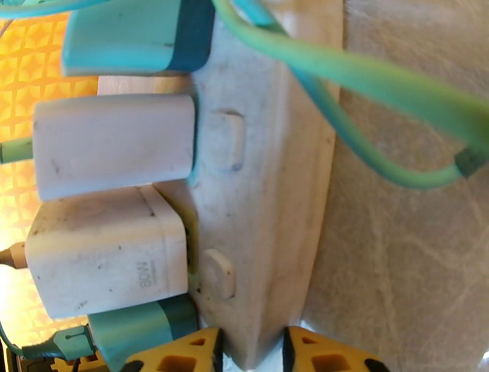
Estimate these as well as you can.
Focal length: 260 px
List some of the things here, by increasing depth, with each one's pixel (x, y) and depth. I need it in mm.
- teal charger adapter: [110, 37], 49 mm
- white charger adapter: [81, 145], 57 mm
- white power strip: [252, 206], 65 mm
- white charger adapter: [95, 252], 66 mm

